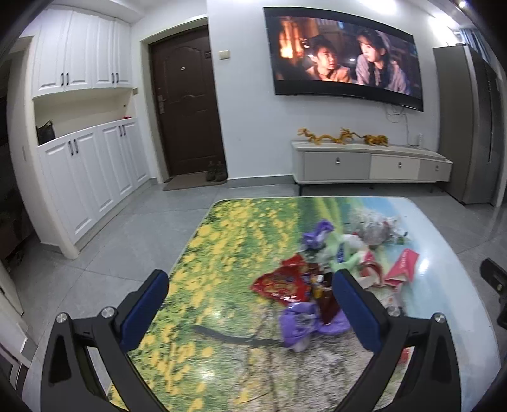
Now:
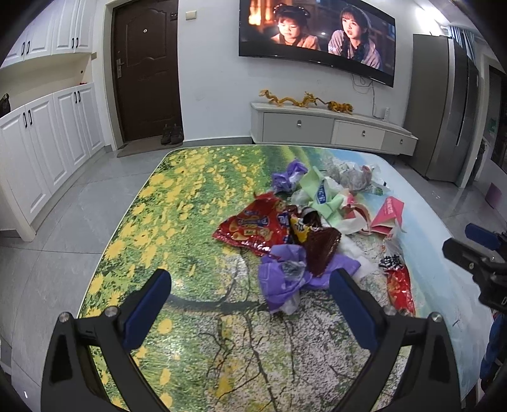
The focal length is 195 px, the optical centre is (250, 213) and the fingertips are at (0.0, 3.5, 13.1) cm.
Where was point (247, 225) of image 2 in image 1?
[277, 281]
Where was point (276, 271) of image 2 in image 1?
[290, 321]
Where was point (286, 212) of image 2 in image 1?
[308, 272]
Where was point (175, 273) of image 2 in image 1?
[219, 314]
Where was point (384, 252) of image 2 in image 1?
[391, 303]
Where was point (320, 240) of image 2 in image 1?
[330, 298]
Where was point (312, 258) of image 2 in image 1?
[323, 311]
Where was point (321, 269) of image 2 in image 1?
[329, 320]
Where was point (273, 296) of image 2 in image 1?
[288, 338]
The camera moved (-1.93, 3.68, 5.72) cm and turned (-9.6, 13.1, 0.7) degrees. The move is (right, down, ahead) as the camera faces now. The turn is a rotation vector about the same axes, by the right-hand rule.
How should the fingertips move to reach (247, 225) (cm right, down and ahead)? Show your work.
In image 1: (277, 281)
Lens distortion: too large to triangulate
Estimated depth ≈ 22.0 cm
Right of the camera = (x − centre x) × depth ÷ focal length = (247 − 250) × 22.0 ÷ 195 = -0.3 cm
Down from the camera = (y − centre y) × depth ÷ focal length = (225 − 213) × 22.0 ÷ 195 = 1.4 cm
Offset = (right, down, depth) − fingertips = (-0.3, 1.4, 22.0) − (0.0, 3.5, 13.1) = (-0.3, -2.1, 8.9) cm
Between the fingers? no
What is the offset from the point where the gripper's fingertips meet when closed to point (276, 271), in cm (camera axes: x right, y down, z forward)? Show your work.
In image 1: (290, 321)
Lens distortion: too large to triangulate
Estimated depth ≈ 14.6 cm
Right of the camera ≈ 2.0 cm
Down from the camera ≈ 4.5 cm
Offset = (right, down, depth) − fingertips = (2.0, 4.5, 14.6) − (0.0, 3.5, 13.1) = (2.0, 1.0, 1.5) cm
Between the fingers? maybe
